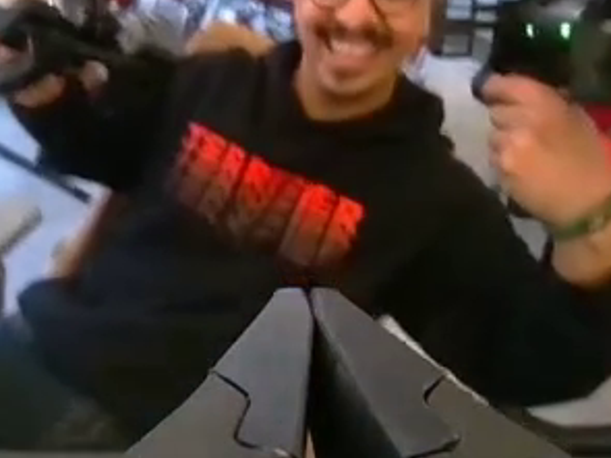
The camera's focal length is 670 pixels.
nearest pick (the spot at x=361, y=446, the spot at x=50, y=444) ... spot at x=361, y=446
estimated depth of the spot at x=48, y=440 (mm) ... 656
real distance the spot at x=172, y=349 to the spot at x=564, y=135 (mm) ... 403
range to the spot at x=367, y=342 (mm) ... 84
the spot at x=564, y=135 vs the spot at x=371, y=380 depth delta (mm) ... 344
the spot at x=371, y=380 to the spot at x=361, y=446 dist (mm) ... 7
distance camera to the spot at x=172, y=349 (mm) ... 645
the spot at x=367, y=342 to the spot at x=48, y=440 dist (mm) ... 660
